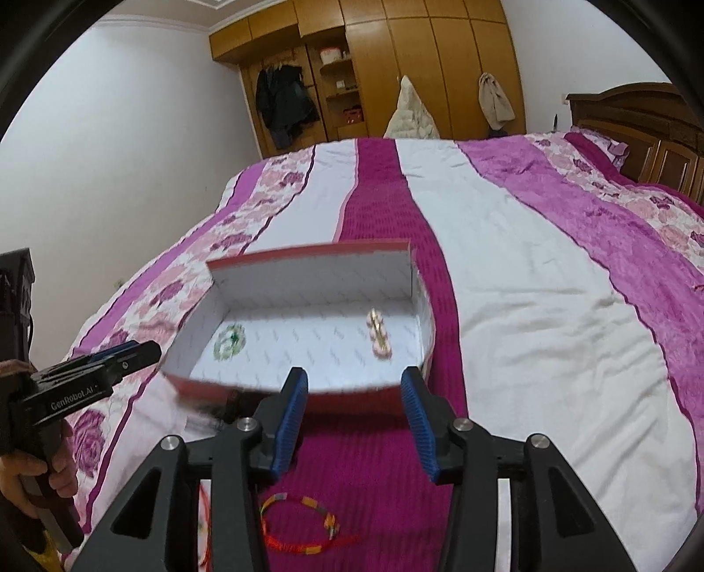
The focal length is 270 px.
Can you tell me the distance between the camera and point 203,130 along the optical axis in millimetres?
1824

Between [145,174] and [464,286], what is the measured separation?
2.11m

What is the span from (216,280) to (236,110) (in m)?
3.10

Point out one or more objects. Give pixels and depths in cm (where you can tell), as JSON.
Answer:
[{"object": "woven bracelet", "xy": [304, 524]}, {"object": "box", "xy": [308, 282], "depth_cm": 33.6}]

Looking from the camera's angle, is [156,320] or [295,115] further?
[295,115]

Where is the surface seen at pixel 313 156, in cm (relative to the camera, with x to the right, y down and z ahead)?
(-18.0, -68.5, 110.2)

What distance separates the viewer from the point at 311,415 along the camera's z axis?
225mm

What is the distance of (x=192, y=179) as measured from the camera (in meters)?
1.81

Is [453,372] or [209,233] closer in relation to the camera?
[453,372]

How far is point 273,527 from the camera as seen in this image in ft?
0.47

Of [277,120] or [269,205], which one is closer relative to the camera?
[269,205]

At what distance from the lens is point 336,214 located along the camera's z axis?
63.1 cm

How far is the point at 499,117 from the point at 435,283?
2.52 m

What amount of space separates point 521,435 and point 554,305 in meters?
0.18

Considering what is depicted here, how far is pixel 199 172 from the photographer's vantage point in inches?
73.89

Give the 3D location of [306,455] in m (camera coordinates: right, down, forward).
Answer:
(-0.038, 0.122, 0.195)

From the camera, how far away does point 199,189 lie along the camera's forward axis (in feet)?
6.29

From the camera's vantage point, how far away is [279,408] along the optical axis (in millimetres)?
84
